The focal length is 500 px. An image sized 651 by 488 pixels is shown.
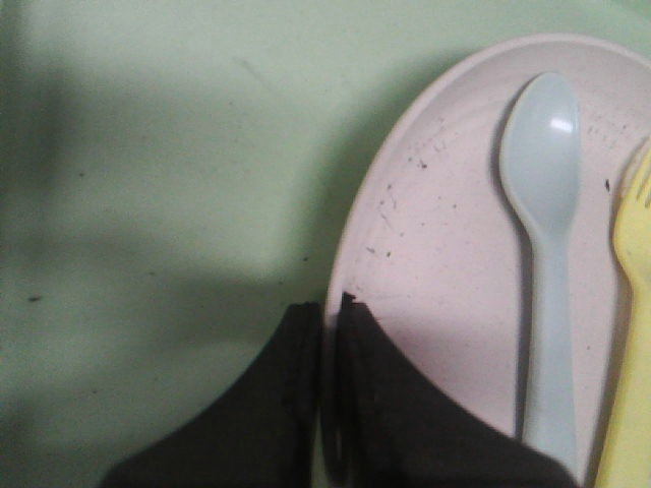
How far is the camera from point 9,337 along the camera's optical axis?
100 millimetres

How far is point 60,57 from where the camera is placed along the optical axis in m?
0.113

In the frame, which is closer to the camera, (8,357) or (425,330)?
(8,357)

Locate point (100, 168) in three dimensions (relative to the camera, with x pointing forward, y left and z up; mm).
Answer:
(114, 51, 12)

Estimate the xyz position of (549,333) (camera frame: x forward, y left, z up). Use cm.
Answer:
(16.6, -7.4, -3.7)

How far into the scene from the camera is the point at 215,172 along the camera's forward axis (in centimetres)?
12.7

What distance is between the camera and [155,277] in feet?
0.381

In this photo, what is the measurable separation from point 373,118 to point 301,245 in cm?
4.9

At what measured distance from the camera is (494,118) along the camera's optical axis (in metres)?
0.165

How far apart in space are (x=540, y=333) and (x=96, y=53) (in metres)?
0.153

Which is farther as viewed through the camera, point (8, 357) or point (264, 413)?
point (8, 357)

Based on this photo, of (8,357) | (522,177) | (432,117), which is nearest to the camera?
(8,357)

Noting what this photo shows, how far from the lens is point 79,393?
0.344 feet

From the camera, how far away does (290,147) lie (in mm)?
139

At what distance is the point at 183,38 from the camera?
129 mm

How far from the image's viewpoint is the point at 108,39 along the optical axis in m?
0.120

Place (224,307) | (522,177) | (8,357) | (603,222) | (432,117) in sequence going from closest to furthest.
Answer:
1. (8,357)
2. (224,307)
3. (432,117)
4. (522,177)
5. (603,222)

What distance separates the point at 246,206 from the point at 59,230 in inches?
1.69

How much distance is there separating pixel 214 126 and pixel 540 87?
0.109 m

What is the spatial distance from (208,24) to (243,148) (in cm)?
3.4

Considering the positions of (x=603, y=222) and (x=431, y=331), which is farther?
(x=603, y=222)

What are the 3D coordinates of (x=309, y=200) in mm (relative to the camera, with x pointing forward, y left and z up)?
(139, 5, 6)

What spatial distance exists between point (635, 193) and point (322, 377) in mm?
150
